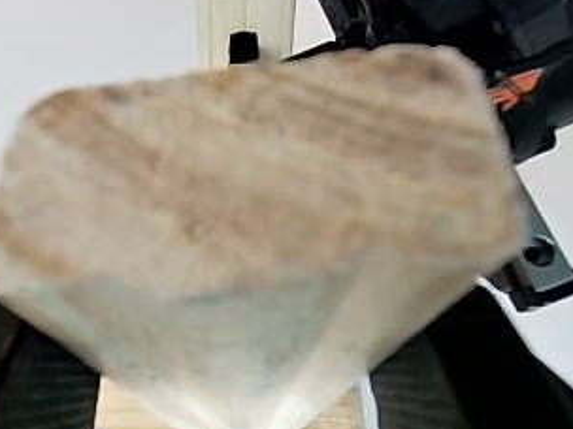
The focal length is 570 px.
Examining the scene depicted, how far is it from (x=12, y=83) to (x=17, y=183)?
390 millimetres

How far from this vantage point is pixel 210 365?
6.8 centimetres

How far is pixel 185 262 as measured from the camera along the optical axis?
0.179 ft

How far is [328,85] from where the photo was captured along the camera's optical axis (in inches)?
2.41

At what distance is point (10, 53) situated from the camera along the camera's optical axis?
0.42 meters

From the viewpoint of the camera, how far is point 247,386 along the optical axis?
2.90 inches

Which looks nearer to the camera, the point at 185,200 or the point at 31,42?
the point at 185,200

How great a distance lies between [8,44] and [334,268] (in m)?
0.45

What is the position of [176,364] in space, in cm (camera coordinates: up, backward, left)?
(-1.8, -6.8, 1.3)

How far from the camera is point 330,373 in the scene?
0.247 feet

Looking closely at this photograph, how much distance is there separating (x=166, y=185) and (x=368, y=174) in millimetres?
20

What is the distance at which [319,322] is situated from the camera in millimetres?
63

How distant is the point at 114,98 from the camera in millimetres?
61

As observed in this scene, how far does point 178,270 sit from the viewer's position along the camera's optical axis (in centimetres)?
5.4

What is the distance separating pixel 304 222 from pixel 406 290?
0.01 metres

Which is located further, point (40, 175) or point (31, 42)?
point (31, 42)

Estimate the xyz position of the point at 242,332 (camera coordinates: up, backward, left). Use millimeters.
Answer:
(-13, -62, 5)

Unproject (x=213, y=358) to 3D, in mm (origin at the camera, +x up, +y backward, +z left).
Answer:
(-17, -66, 9)

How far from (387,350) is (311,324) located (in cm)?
1.5
